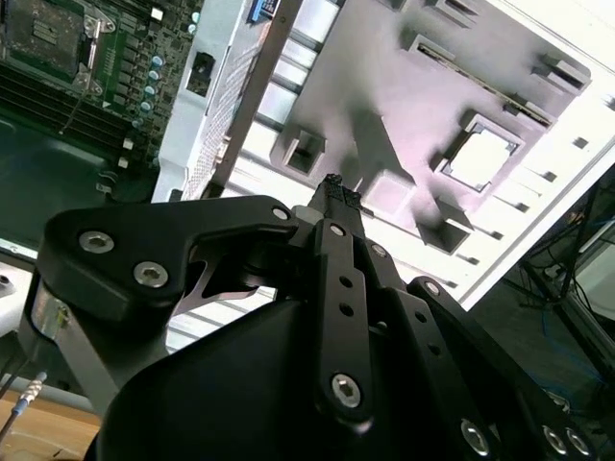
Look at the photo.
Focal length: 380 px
What distance is there between the surface at (510, 133) and the surface at (528, 431)?
32.4 centimetres
Looking from the camera, how much further away is the surface at (510, 133) than the surface at (107, 212)?
It's 26.0 centimetres farther away.
Which one is farther, camera-wise: the surface at (352, 145) or the surface at (528, 431)?
The surface at (352, 145) is further.
Find how much deeper the surface at (140, 73) is than the surface at (432, 388) in this image.
Close to 25.2 centimetres.
What depth does the camera see the surface at (364, 364) at?
Approximately 7.1 centimetres.
